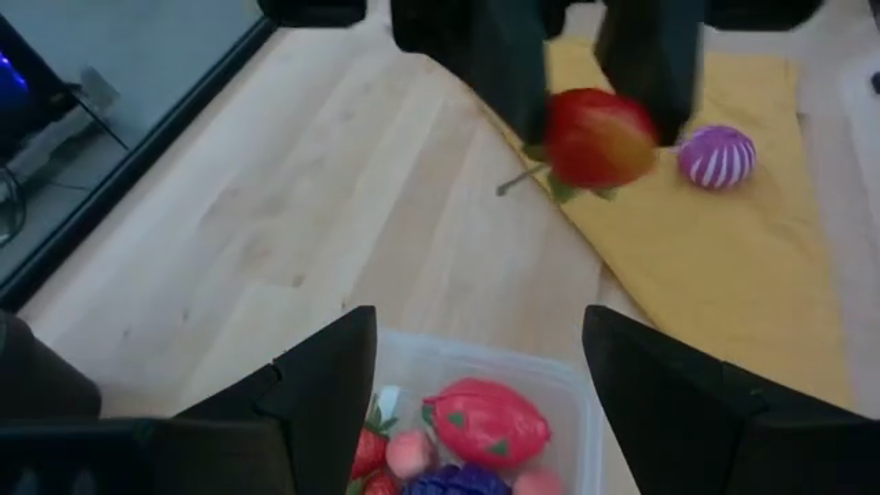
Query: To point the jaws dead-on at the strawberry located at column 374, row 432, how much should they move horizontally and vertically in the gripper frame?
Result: The gripper should go 54 mm left and 148 mm down.
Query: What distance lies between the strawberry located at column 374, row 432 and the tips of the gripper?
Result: My estimate: 203 mm.
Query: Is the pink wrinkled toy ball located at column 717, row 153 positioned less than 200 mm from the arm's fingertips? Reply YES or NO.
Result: NO
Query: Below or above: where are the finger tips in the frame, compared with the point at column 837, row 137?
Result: In the frame, the finger tips are below the point at column 837, row 137.
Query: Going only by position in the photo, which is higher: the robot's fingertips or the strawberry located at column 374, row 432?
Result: The robot's fingertips are higher in the photo.
